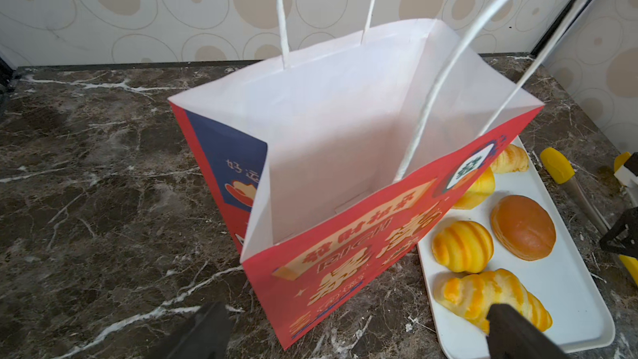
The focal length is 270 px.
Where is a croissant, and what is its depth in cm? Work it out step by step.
Pixel: (469, 294)
Endpoints: (440, 303), (537, 299)
Size in the image = √((537 - 440)² + (303 - 299)²) = 97 px
Real size ≈ 12.6 cm
Depth = focal length × real size / size in the image = 270 × 12.6 / 97 = 35.1 cm
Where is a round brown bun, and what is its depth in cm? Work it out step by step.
Pixel: (523, 226)
Endpoints: (505, 247), (543, 208)
Size in the image = √((543 - 505)² + (247 - 208)²) = 54 px
Real size ≈ 8.3 cm
Depth = focal length × real size / size in the image = 270 × 8.3 / 54 = 41.5 cm
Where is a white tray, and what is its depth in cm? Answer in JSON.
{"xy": [555, 277], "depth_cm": 41.7}
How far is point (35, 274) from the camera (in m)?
0.302
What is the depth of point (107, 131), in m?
0.410
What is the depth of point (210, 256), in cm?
34.4
